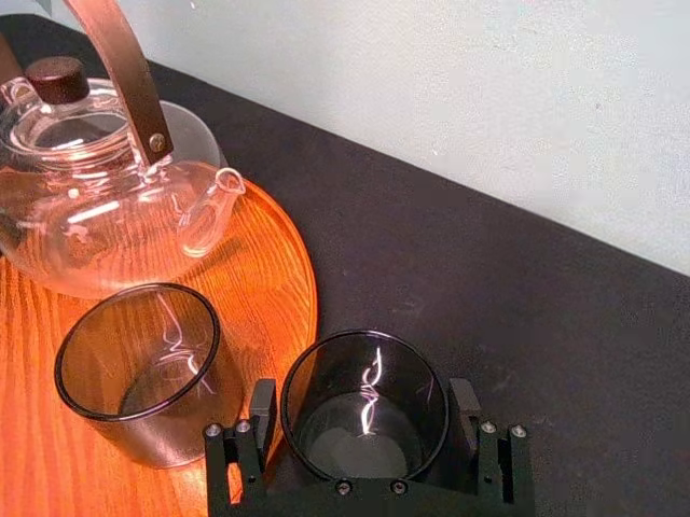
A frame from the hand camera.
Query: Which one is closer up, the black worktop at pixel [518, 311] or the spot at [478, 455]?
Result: the spot at [478, 455]
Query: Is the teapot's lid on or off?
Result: The lid is on the teapot.
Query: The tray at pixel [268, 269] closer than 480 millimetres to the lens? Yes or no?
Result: yes
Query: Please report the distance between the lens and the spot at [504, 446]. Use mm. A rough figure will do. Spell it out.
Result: one hundred forty-seven millimetres
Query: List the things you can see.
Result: Clear teapot, two smoked glasses, round wooden tray, black gripper, dark surface, pale wall
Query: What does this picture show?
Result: A black gripper is around a smoked glass on a dark surface, beside a round wooden tray holding a clear teapot and another smoked glass.
